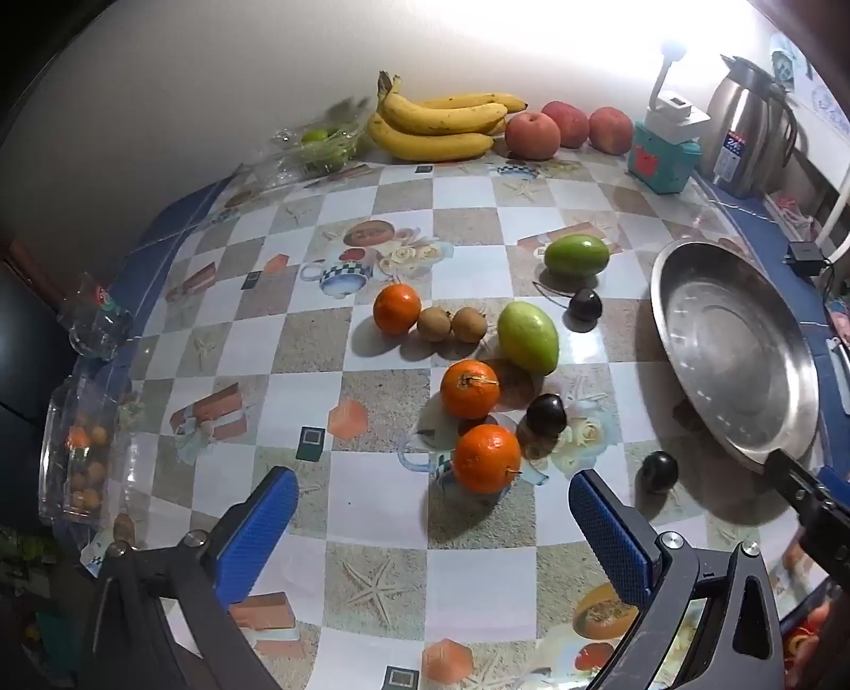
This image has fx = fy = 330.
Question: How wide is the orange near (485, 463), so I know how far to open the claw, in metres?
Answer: 0.037 m

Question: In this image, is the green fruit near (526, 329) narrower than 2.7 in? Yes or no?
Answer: yes

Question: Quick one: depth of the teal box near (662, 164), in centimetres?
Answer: 26.5 cm

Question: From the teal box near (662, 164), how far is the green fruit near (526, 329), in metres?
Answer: 0.333 m

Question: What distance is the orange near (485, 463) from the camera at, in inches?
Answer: 6.5 in

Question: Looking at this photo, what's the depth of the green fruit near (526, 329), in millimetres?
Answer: 199 mm

